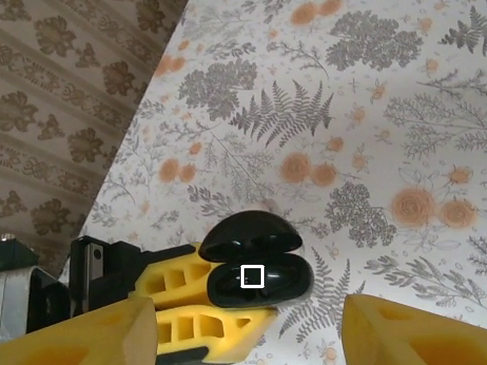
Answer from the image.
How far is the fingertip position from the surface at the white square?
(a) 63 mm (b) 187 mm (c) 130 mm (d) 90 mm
d
